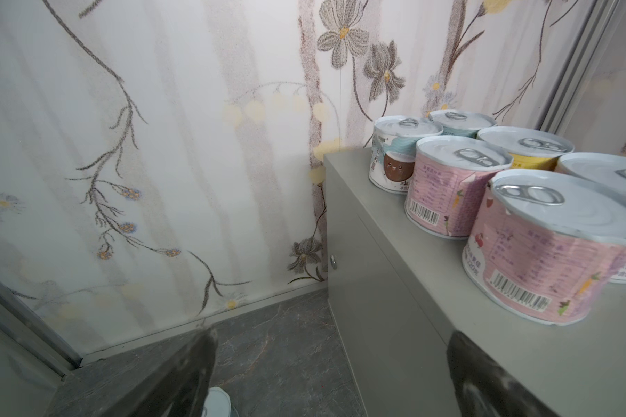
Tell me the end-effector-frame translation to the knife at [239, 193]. not visible
Find a pale can and give the pixel. [216, 400]
Find a pink can and give the pixel. [552, 253]
